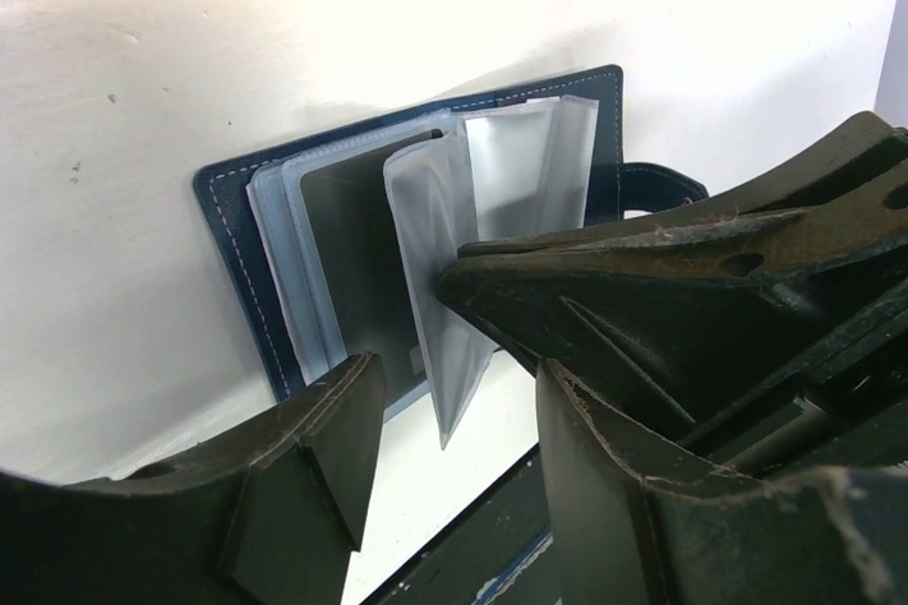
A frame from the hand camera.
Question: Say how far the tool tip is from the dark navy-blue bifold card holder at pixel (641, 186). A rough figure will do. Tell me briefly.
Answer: It measures 14 centimetres.

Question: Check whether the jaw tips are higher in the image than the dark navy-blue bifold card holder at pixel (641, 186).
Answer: No.

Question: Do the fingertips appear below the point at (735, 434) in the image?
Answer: No.

